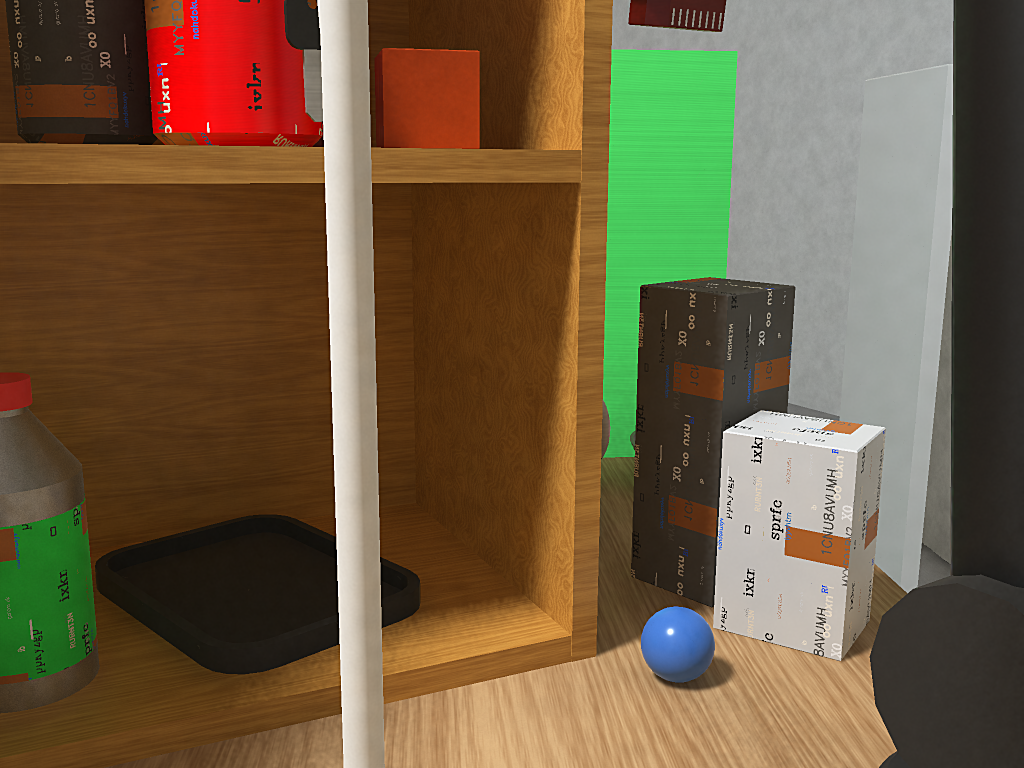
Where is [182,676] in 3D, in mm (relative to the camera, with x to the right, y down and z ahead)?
(-169, 150, 526)

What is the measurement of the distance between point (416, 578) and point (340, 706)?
11.0cm

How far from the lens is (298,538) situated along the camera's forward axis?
0.706 metres

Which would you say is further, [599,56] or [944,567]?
[944,567]

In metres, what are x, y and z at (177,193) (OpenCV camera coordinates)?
(-0.221, -0.126, 0.678)

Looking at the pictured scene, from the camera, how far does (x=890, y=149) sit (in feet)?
8.009

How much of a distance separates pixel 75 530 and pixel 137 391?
0.205 metres

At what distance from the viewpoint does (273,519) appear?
72.0 centimetres

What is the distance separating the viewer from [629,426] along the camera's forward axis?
45.30 inches

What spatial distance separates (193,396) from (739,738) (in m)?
0.424

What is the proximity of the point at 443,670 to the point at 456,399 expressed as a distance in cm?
21.2

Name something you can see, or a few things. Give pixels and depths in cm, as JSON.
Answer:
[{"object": "ball", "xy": [677, 644], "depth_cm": 53.7}, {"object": "block", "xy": [427, 98], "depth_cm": 52.1}]

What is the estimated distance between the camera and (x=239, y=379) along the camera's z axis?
0.719 m

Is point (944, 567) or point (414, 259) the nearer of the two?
point (414, 259)

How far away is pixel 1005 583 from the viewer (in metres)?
0.355

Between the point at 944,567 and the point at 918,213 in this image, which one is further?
the point at 944,567

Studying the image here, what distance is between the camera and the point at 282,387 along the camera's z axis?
0.734 meters

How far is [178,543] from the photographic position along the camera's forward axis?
683 millimetres
